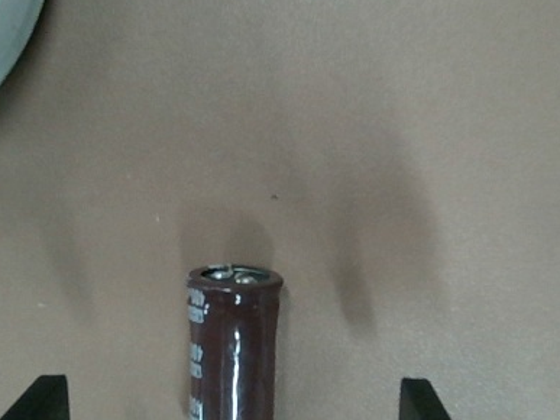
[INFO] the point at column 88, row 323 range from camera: 8 inches
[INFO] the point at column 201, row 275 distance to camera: 7 inches
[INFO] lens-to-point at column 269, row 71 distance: 7 inches
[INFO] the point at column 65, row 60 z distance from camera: 7 inches
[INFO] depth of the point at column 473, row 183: 7 inches
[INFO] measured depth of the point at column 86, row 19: 7 inches
